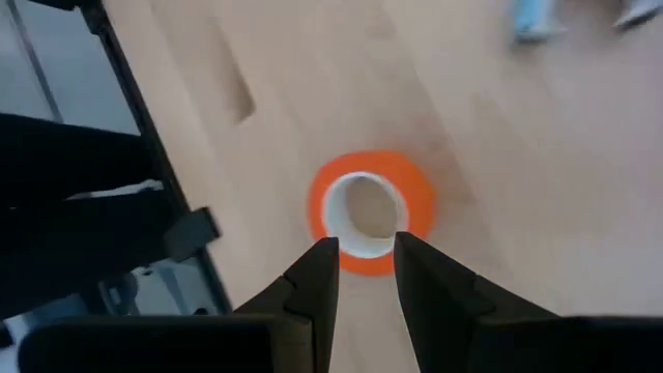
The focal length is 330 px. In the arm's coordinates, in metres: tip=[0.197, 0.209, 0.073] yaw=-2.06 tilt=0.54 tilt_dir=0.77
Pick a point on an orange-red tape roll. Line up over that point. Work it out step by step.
Orange-red tape roll: at (383, 166)
Spot straight below the gripper: (408, 211)
Gap right in the picture ≈ -0.013 m
Gap up in the picture ≈ 0.019 m
Picture right, in the arm's axes = (cos(yaw), sin(yaw)) = (cos(-2.06), sin(-2.06)) = (-0.470, -0.883)
Picture up, in the arm's axes = (-sin(yaw), cos(yaw)) = (0.883, -0.470)
Move = gap right × picture right + gap up × picture up = -0.013 × (-0.470, -0.883) + 0.019 × (0.883, -0.470) = (0.023, 0.003) m
Goal = tip + move = (0.197, 0.209) + (0.023, 0.003) = (0.220, 0.212) m
Distance to move = √(0.023² + 0.003²) = 0.023 m
Already lined up (within 0.02 m)? 0.023 ≥ 0.02, so no
